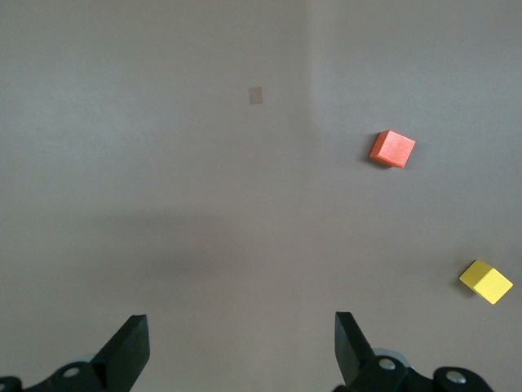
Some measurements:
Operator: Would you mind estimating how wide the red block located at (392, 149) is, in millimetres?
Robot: It's about 56 millimetres across.
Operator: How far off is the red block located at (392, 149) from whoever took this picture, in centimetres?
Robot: Roughly 52.4 centimetres.
